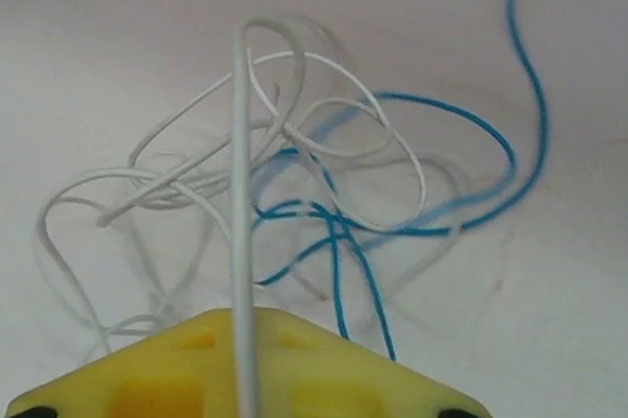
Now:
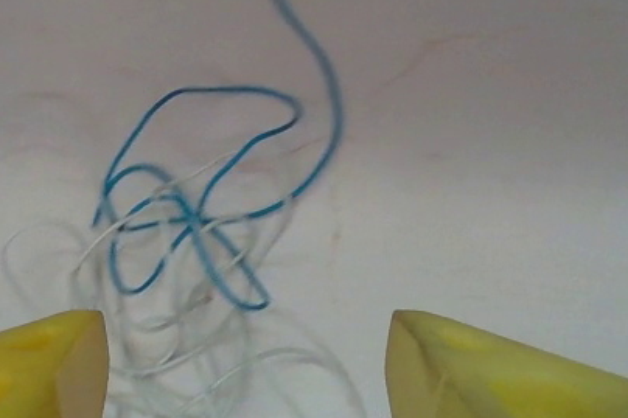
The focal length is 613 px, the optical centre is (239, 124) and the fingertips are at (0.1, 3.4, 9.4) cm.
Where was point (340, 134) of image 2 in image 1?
[537, 179]
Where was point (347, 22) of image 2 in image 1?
[580, 65]
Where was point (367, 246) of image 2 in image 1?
[533, 308]
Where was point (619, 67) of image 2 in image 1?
out of view
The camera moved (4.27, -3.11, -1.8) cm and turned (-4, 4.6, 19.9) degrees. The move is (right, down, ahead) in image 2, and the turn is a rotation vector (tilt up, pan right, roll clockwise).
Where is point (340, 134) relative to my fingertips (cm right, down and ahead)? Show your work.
Match in image 1: (537, 179)
Lens distortion: small
With the camera's turn undone = (537, 179) rotated by (4, -4.6, -19.9) degrees = (473, 43)
Parallax in x = 473 − 340 = 133 px
Pixels from centre = 473 − 239 = 234 px
Depth = (focal length × move right − pixels from centre × move ahead) / parallax = (613 × 4.27 − 234 × (-1.8)) / 133 = (2617.51 − (-421.2)) / 133 = 3038.71 / 133 = 22.8 cm
Right of the camera = (x − centre x) × depth / focal length = (340 − 239) × 22.8 / 613 = 3.8 cm
Down from the camera = (y − centre y) × depth / focal length = (134 − 124) × 22.8 / 613 = 0.4 cm
Offset = (right, down, depth) − fingertips = (3.8, 0.4, 22.8) − (0.1, 3.4, 9.4) = (3.7, -3.0, 13.4) cm
Would the fingertips close on that exact spot? no
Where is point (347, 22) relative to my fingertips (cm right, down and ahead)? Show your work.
Match in image 1: (580, 65)
Lens distortion: small
With the camera's turn undone = (580, 65) rotated by (4, -4.6, -19.9) degrees = (478, -77)
Parallax in x = 478 − 347 = 131 px
Pixels from centre = 478 − 239 = 239 px
Depth = (focal length × move right − pixels from centre × move ahead) / parallax = (613 × 4.27 − 239 × (-1.8)) / 131 = (2617.51 − (-430.2)) / 131 = 3047.71 / 131 = 23.3 cm
Right of the camera = (x − centre x) × depth / focal length = (347 − 239) × 23.3 / 613 = 4.1 cm
Down from the camera = (y − centre y) × depth / focal length = (22 − 124) × 23.3 / 613 = -3.9 cm
Offset = (right, down, depth) − fingertips = (4.1, -3.9, 23.3) − (0.1, 3.4, 9.4) = (4.0, -7.3, 13.9) cm
Would the fingertips close on that exact spot? no
